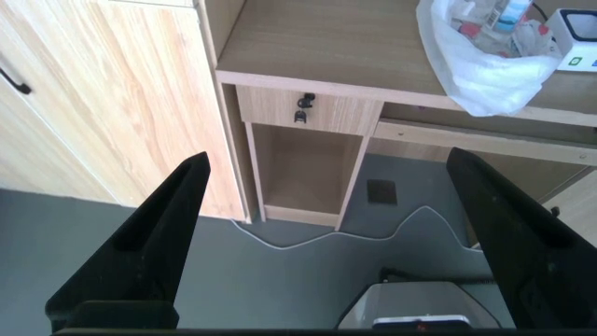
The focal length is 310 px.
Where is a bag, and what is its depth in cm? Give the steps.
Position in the image: (490, 82)
Edges: (422, 42), (541, 85)
Apparent size = sqrt((541 - 422)^2 + (85 - 42)^2) = 127 px
Actual size ≈ 21.4 cm
Depth = focal length * actual size / apparent size = 310 * 21.4 / 127 = 52.2 cm
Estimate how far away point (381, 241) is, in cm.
113.7
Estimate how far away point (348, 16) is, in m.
0.688
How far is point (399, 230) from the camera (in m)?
1.163
